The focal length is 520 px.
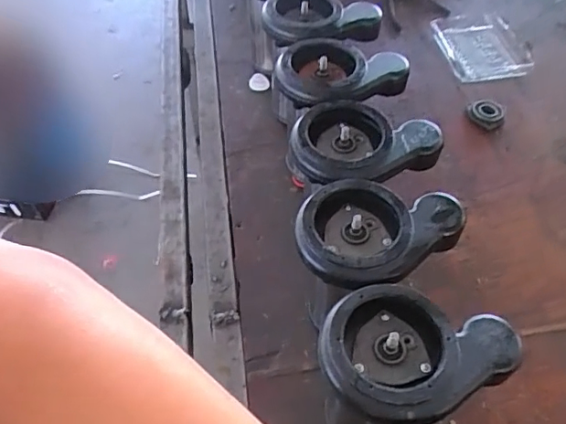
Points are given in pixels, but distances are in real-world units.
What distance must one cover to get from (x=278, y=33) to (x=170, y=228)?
318mm

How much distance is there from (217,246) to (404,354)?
34.8cm

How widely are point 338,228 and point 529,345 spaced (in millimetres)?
307

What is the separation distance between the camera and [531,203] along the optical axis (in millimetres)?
785

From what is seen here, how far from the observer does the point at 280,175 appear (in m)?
0.82

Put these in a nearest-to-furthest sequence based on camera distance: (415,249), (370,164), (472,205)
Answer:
(415,249)
(370,164)
(472,205)

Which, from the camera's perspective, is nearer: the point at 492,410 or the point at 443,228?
the point at 443,228

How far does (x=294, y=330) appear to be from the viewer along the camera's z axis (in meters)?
0.64

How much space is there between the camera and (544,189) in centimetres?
80.4

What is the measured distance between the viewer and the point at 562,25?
1094mm

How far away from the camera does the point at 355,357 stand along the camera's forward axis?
1.493 ft

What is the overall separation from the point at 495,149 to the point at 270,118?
0.38 m

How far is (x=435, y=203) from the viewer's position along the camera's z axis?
1.774 ft

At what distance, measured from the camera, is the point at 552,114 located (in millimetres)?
934

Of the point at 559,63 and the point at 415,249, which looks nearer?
the point at 415,249

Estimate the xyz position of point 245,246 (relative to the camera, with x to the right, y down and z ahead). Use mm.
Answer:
(-52, 48, 737)

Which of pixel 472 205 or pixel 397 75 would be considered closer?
pixel 397 75

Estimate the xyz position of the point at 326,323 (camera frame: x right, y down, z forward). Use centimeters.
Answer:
(3.8, 9.7, 45.8)

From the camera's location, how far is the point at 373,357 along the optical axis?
0.45 m

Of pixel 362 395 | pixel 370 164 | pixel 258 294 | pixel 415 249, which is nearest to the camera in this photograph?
pixel 362 395

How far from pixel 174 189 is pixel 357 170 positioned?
0.31 m

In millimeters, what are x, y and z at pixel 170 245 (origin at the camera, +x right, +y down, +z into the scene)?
(-153, 46, 723)

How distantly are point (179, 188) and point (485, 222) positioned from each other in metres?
0.45
